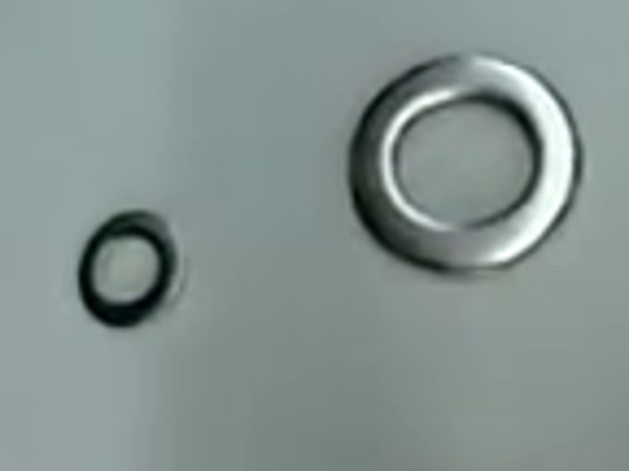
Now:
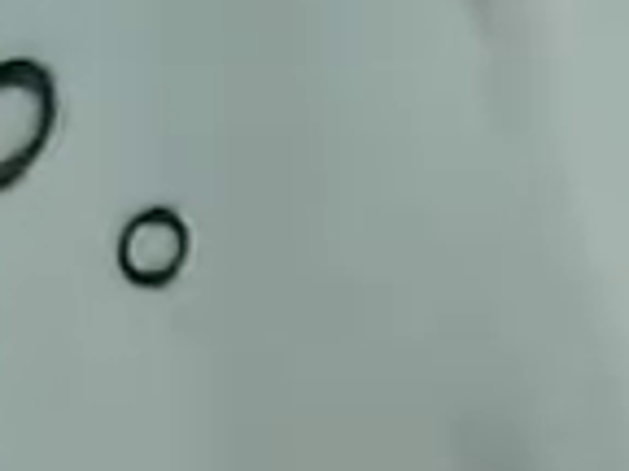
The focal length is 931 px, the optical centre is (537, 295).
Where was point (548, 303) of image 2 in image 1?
out of view
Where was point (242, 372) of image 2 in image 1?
out of view
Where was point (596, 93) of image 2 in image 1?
out of view
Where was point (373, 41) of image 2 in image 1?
out of view
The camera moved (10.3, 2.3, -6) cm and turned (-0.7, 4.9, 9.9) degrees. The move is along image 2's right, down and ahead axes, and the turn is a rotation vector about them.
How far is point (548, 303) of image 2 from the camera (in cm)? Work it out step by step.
Match in image 1: out of view, so can't triangulate
Depth by eye ~ 19.1 cm
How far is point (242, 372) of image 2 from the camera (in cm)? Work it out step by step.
Match in image 1: out of view, so can't triangulate
Depth by eye ~ 18.6 cm
